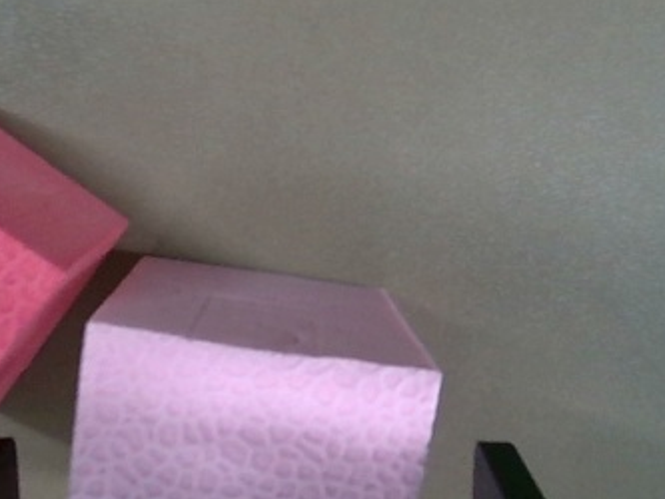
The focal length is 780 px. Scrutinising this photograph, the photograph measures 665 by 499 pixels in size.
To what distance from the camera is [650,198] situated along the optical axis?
7.75 inches

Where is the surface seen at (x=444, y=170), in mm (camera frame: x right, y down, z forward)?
(27, -20, 191)

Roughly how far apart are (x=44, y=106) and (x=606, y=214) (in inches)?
5.52

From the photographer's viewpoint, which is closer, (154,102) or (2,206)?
(2,206)

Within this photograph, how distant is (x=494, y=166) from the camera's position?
0.192m

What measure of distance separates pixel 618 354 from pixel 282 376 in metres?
0.109

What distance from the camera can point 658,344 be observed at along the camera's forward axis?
0.203 m

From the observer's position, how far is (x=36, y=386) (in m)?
0.190

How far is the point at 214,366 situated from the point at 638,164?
0.123 meters

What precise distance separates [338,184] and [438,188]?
2.5 centimetres

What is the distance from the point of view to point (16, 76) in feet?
0.582

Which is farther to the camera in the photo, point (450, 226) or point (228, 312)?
point (450, 226)

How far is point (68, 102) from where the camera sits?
0.180 metres

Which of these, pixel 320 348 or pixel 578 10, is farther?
pixel 578 10

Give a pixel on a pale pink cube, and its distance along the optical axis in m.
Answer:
[246, 484], 0.133 m

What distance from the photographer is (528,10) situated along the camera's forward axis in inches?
7.33

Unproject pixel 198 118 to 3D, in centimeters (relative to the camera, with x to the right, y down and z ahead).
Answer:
(-3.2, -3.2, 18.3)

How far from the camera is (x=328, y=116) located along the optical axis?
0.610ft
